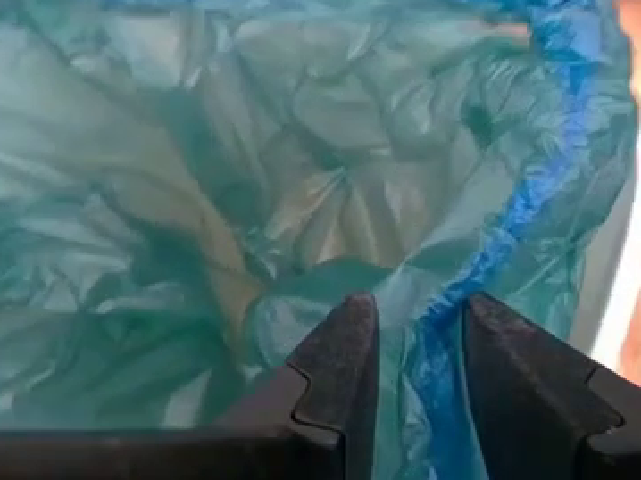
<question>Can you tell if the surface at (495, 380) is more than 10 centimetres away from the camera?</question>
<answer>No.</answer>
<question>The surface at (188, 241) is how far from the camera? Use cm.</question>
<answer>Roughly 27 centimetres.</answer>
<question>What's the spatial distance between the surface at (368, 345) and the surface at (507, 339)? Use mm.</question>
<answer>Roughly 20 millimetres.</answer>
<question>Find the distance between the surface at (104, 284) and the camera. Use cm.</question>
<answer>Roughly 26 centimetres.</answer>
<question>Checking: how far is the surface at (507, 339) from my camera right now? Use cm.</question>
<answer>Roughly 8 centimetres.</answer>
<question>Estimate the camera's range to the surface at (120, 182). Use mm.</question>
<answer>Roughly 262 millimetres.</answer>
